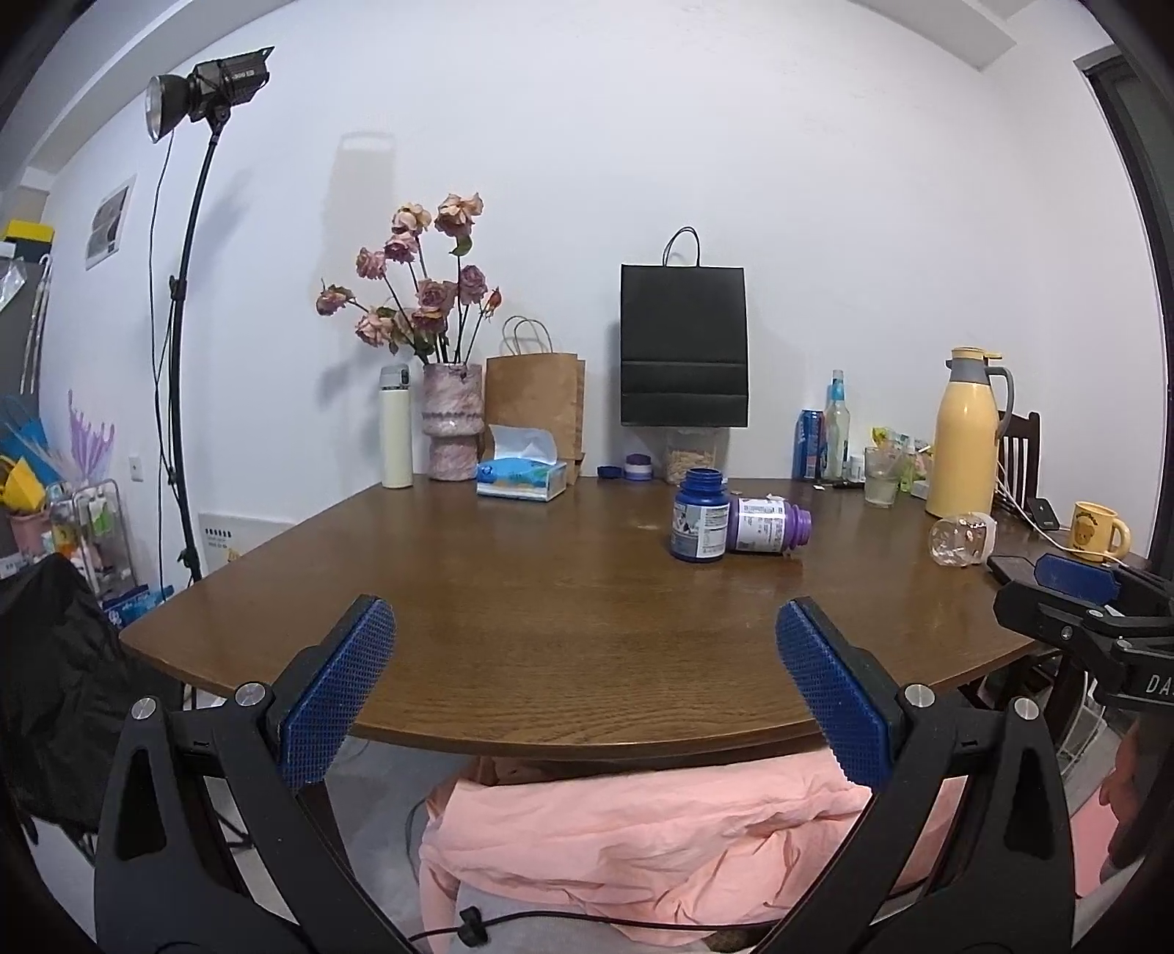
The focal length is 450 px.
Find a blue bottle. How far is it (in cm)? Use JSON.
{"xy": [703, 505], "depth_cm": 47.1}
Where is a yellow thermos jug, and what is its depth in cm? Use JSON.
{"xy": [968, 435], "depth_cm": 56.8}
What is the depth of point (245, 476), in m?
0.977
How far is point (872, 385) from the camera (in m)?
0.951
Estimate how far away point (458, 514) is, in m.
0.651
